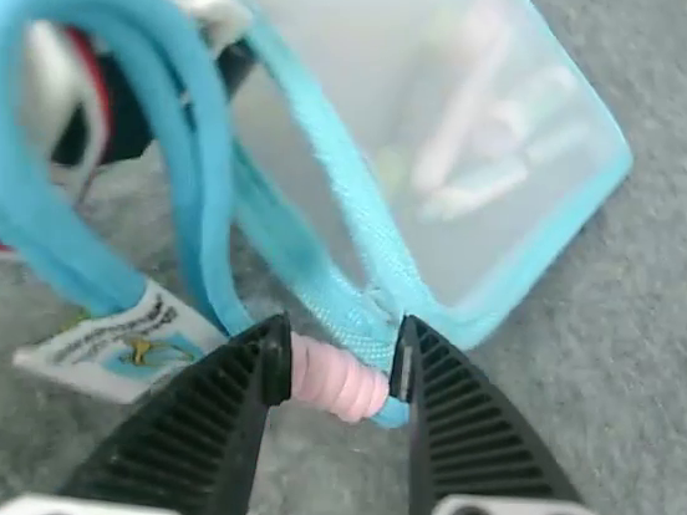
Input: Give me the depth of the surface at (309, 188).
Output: 0.236 m
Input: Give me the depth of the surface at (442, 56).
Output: 0.281 m
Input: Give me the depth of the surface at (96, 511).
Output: 0.072 m
